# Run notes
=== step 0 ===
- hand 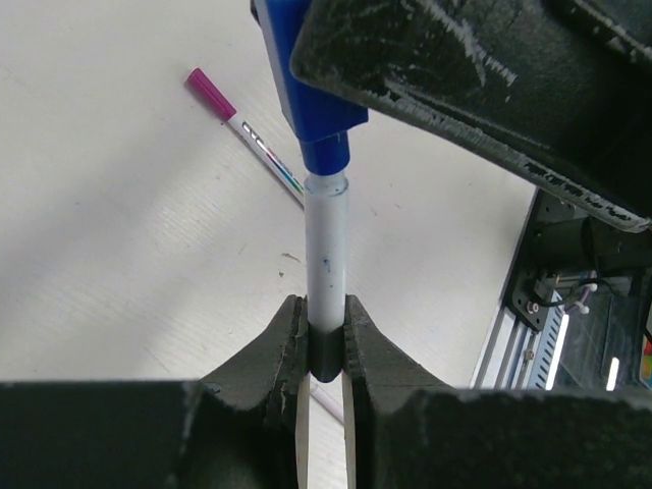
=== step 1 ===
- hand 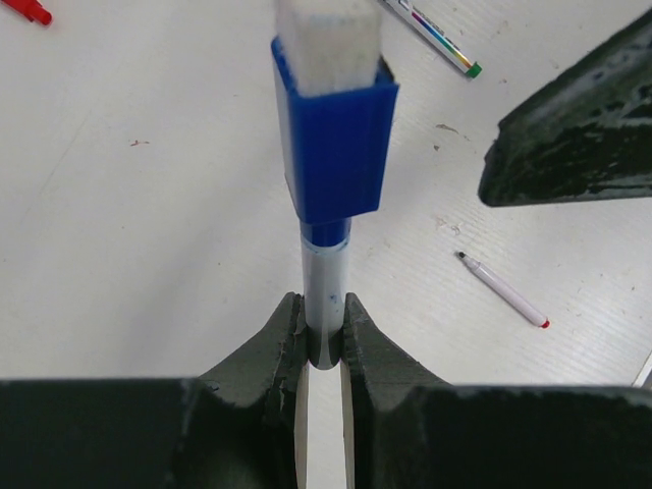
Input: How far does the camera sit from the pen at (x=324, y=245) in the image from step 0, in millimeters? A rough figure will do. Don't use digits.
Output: Ninety-six millimetres.
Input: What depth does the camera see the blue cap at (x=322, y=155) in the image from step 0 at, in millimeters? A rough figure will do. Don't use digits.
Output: Eighty-five millimetres.
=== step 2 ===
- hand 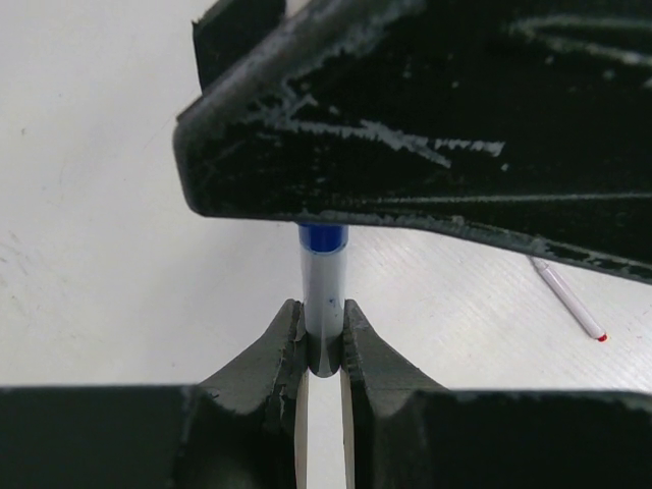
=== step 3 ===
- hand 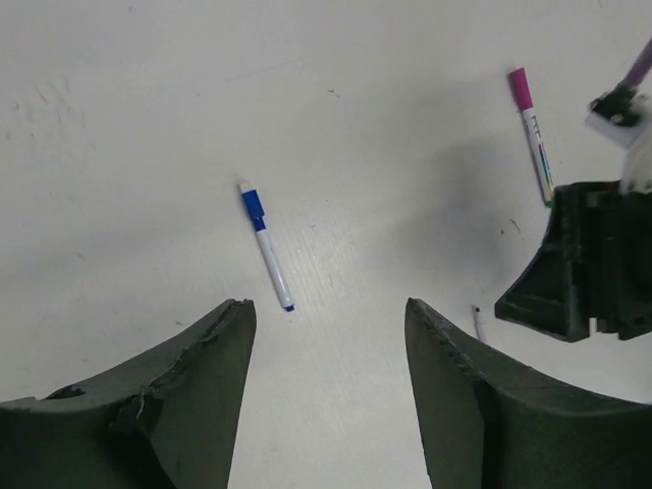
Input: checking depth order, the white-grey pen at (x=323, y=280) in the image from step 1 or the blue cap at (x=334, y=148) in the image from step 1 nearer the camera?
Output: The blue cap.
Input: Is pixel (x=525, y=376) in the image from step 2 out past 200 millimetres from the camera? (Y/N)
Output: Y.
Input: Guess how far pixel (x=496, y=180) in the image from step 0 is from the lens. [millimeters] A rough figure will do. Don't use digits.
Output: Five hundred ten millimetres.
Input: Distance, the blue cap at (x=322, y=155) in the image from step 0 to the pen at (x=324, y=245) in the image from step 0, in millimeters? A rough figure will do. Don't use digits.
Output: Twenty-one millimetres.
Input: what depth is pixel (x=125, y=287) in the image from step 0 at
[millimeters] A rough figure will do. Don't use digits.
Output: Two hundred eighty millimetres.
